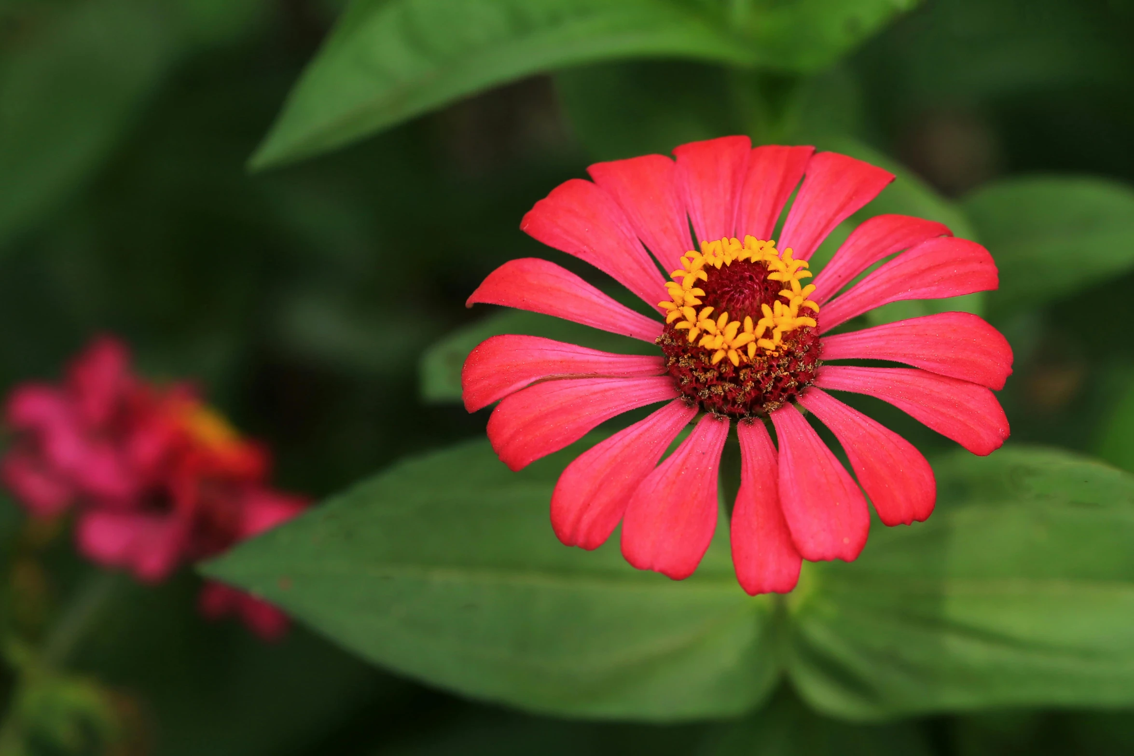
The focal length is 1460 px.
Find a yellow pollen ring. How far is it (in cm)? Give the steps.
Pixel: (735, 330)
Opposite edges: (658, 303), (817, 304)
Apparent span = sqrt((817 - 658)^2 + (304 - 303)^2) = 159 px
Real span ≈ 1.8 cm
Depth = focal length * real span / apparent span = 1460 * 1.8 / 159 = 16.5 cm
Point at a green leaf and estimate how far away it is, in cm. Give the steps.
Pixel: (508, 595)
Opposite edges: (209, 563), (776, 667)
Apparent span = sqrt((776 - 209)^2 + (667 - 563)^2) = 576 px
Real span ≈ 7.3 cm
Depth = focal length * real span / apparent span = 1460 * 7.3 / 576 = 18.5 cm
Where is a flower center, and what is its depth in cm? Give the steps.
Pixel: (739, 326)
Opposite edges: (733, 238), (746, 415)
Apparent span = sqrt((746 - 733)^2 + (415 - 238)^2) = 177 px
Real span ≈ 2.0 cm
Depth = focal length * real span / apparent span = 1460 * 2.0 / 177 = 16.5 cm
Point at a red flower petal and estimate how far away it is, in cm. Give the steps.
Pixel: (538, 365)
Opposite edges: (461, 372), (660, 358)
Apparent span = sqrt((660 - 461)^2 + (372 - 358)^2) = 199 px
Real span ≈ 2.2 cm
Depth = focal length * real span / apparent span = 1460 * 2.2 / 199 = 16.1 cm
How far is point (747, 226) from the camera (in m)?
0.17
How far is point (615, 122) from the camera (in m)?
0.21
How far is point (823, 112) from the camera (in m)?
0.22
